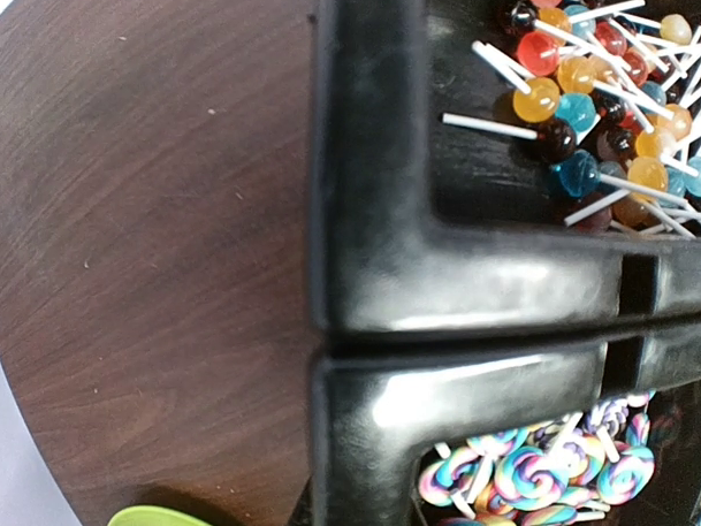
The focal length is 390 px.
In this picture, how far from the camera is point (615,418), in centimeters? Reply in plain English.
From where the picture was taken, point (615,418) is about 12 centimeters away.
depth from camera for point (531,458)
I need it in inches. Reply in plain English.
The distance between the lens and point (531,458) is 4 inches.
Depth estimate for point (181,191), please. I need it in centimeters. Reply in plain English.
From where the picture was taken, point (181,191) is about 21 centimeters away.
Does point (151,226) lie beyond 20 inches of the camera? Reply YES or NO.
NO
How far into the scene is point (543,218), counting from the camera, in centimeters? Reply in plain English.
From the lens, point (543,218) is about 12 centimeters away.
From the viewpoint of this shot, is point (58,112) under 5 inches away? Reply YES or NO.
NO
